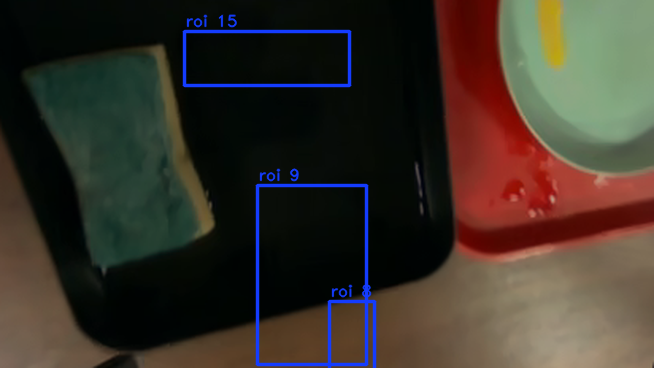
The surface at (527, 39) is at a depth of 283 mm.
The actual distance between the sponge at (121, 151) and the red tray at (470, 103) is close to 182 mm.
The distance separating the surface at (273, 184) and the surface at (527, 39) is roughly 165 mm.
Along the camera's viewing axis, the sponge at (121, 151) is 241 mm out.
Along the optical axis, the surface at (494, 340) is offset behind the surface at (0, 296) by 58 mm.
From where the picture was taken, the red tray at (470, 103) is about 291 mm away.
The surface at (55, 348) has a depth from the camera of 295 mm.
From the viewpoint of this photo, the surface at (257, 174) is 284 mm away.
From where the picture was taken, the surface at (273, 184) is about 287 mm away.
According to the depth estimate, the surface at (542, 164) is 308 mm from the camera.
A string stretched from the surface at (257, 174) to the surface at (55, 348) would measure 144 mm.
